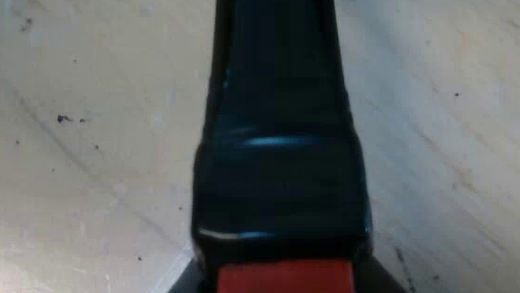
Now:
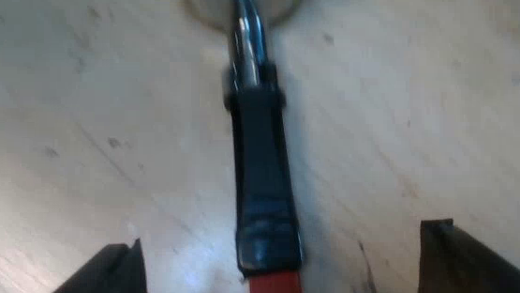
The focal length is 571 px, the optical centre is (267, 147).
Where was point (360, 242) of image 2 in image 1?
[396, 248]
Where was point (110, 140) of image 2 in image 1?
[58, 114]
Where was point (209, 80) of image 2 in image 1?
[192, 39]
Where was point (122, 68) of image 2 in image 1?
[79, 25]
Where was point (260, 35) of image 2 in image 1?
out of view
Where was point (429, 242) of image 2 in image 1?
on the gripper
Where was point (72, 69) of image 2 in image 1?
[15, 26]
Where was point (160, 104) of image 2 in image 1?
[127, 69]
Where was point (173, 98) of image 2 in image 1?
[145, 61]
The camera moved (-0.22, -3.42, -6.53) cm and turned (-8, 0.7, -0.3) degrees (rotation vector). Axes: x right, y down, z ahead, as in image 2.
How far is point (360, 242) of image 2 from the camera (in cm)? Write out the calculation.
In image 1: (396, 248)
Lens distortion: small
With the camera's turn undone = (396, 248) rotated by (8, -0.7, 0.3) degrees = (387, 168)
Parallax in y = 168 - 242 = -74 px
Pixels from centre = 168 - 147 = 21 px
Depth = (focal length · move down - pixels from centre · move ahead) / parallax = (571 · (-3.42) - 21 · (-6.53)) / (-74) = (-1952.82 - (-137.13)) / (-74) = -1815.69 / (-74) = 24.5 cm
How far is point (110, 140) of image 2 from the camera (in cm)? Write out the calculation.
In image 1: (58, 114)
Lens distortion: small
With the camera's turn undone = (58, 114) rotated by (8, -0.7, 0.3) degrees = (47, 31)
Parallax in y = 31 - 140 = -109 px
Pixels from centre = 31 - 147 = -116 px
Depth = (focal length · move down - pixels from centre · move ahead) / parallax = (571 · (-3.42) - (-116) · (-6.53)) / (-109) = (-1952.82 - 757.48) / (-109) = -2710.3 / (-109) = 24.9 cm
